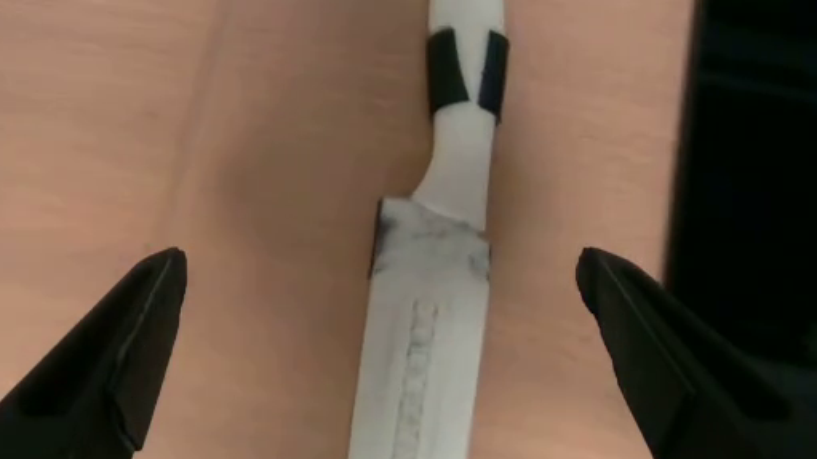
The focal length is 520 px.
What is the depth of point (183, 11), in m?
0.231
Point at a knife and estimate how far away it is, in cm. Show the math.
Pixel: (432, 371)
Edges: (373, 262), (487, 277)
Size in pixels = √((487 − 373)² + (277 − 262)²) = 115 px
Real size ≈ 4.4 cm
Depth = focal length × real size / size in pixels = 520 × 4.4 / 115 = 19.9 cm
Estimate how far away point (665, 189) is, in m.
0.218
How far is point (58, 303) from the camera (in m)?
0.205
